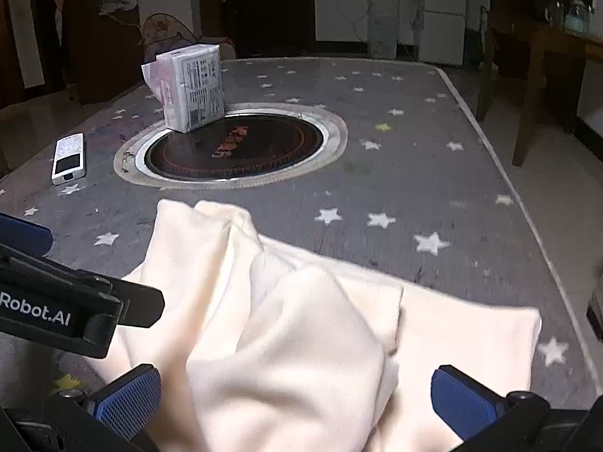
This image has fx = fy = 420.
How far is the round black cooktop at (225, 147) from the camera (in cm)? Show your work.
Physical size ≈ 23.7 cm
Opposite edges: (145, 158), (322, 136)
Apparent size = sqrt((322 - 145)^2 + (158 - 136)^2) = 178 px
Depth = focal length * physical size / apparent size = 420 * 23.7 / 178 = 55.9 cm
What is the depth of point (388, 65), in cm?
91.0
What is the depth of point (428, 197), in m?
0.398
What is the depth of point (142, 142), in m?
0.561
